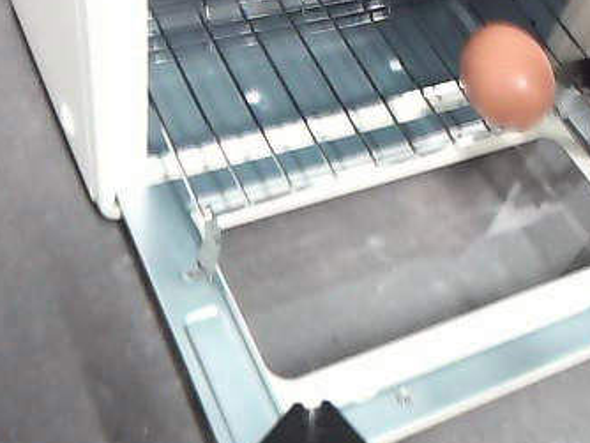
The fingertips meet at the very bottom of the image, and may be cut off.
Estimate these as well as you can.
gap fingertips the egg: 29.3 centimetres
